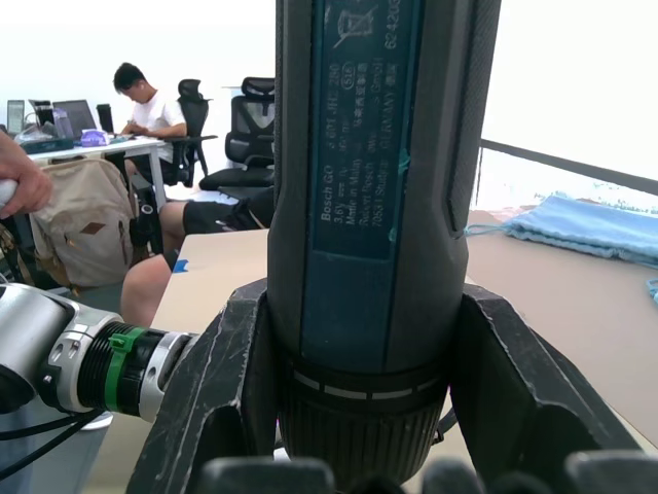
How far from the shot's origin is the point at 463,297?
0.255ft

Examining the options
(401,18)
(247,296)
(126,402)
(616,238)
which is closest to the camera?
(401,18)

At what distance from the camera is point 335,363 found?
0.072 metres

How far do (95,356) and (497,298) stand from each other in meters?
0.264

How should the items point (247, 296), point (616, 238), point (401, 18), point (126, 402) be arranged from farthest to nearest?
point (616, 238)
point (126, 402)
point (247, 296)
point (401, 18)

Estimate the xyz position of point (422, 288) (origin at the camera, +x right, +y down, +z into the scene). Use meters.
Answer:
(0.015, 0.007, 0.066)

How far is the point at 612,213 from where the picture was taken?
0.672 m

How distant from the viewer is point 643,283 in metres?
0.500

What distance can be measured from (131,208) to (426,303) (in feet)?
4.470

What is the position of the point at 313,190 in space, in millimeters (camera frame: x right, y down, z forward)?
(-3, -9, 64)

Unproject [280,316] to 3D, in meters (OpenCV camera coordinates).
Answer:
(-0.009, 0.013, 0.075)

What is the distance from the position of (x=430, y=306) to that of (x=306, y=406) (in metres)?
0.031

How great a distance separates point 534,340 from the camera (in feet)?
0.213

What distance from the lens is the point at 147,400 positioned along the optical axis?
9.86 inches

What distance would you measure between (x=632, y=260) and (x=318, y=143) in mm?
640

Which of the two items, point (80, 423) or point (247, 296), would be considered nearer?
point (247, 296)

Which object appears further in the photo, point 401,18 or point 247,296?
point 247,296

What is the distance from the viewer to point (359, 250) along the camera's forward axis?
0.210ft

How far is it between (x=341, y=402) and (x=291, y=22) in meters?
0.063

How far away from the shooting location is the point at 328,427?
3.04 inches

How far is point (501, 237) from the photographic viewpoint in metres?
0.650

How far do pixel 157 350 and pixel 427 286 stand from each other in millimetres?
239

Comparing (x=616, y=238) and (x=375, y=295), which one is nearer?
(x=375, y=295)
